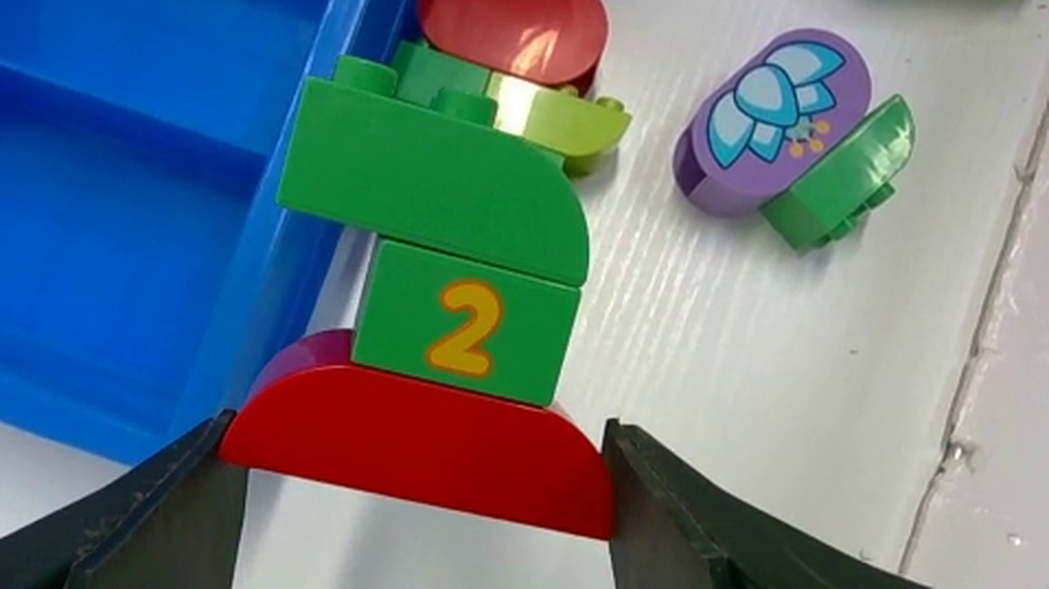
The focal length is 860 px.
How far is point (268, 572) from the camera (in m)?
0.29
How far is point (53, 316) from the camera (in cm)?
30.2
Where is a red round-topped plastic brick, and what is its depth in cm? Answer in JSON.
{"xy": [502, 12], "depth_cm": 27.7}
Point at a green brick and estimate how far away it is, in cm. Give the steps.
Location: (423, 296)
Endpoints: (364, 299), (566, 351)
Apparent span = √((566 - 364)² + (351 - 299)²) = 209 px
True span ≈ 3.1 cm
Distance from the camera = focal length × true span / apparent span = 860 × 3.1 / 209 = 12.8 cm
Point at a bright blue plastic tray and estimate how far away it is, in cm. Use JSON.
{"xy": [44, 27], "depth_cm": 31.0}
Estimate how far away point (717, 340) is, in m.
0.30
